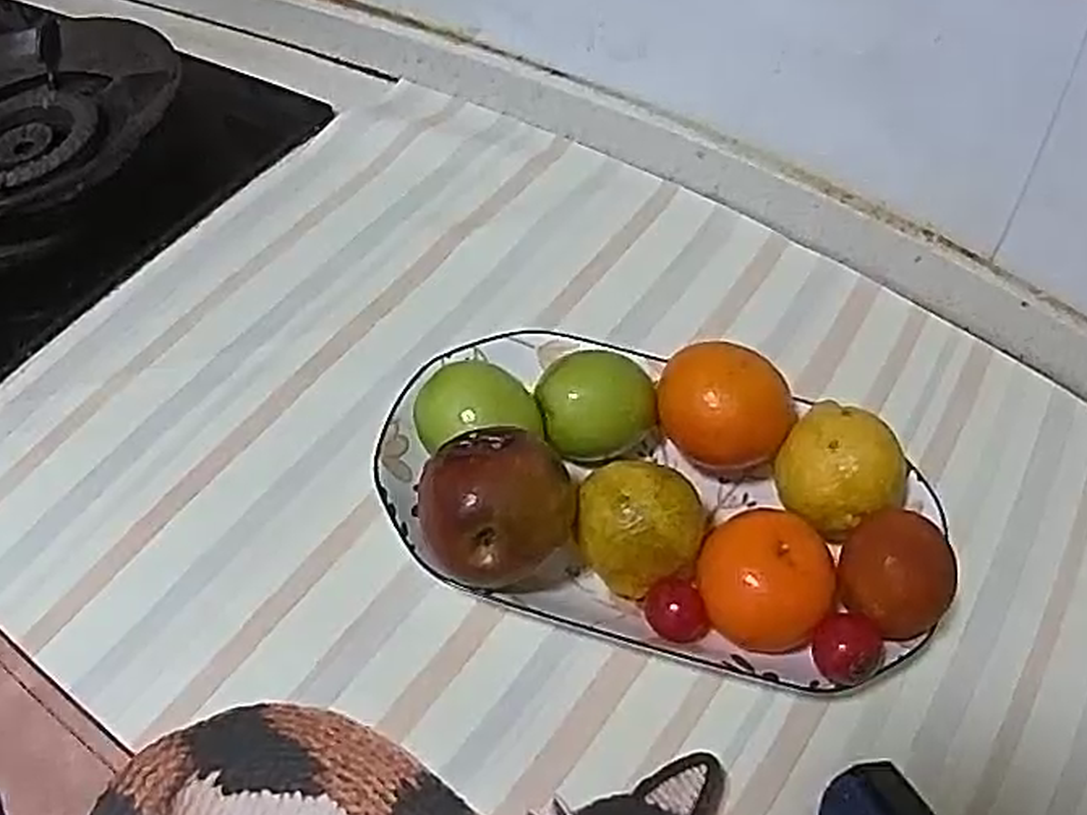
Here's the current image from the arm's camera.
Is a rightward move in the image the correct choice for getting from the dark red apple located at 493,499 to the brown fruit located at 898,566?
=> Yes.
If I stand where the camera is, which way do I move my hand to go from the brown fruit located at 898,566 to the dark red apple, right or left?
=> Left.
